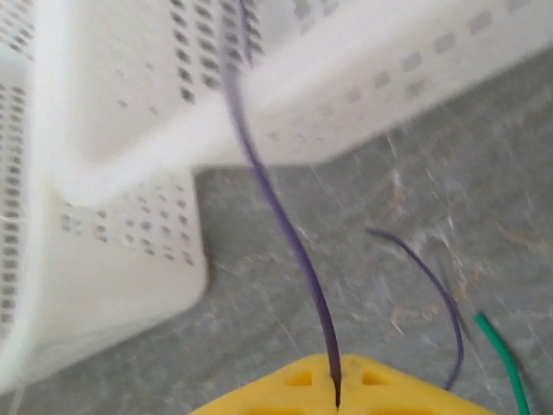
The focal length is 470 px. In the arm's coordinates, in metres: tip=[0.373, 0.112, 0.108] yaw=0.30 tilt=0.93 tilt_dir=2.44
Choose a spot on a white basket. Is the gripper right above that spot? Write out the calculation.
White basket: pixel (56, 281)
Where the gripper would land: (493, 363)
Offset right in the picture ~ -0.106 m
Offset up in the picture ~ 0.026 m
Picture right, in the arm's axes = (cos(yaw), sin(yaw)) = (cos(0.30), sin(0.30)) = (0.955, 0.296)
Picture up, in the arm's axes = (-sin(yaw), cos(yaw)) = (-0.296, 0.955)
Move = offset right * picture right + offset up * picture up = -0.106 * (0.955, 0.296) + 0.026 * (-0.296, 0.955) = (-0.109, -0.007) m
Goal = tip + move = (0.373, 0.112) + (-0.109, -0.007) = (0.264, 0.105) m
Distance to move = sqrt((-0.109)**2 + (-0.007)**2) = 0.109 m
Lined up (within 0.02 m)? 0.109 >= 0.02, so no
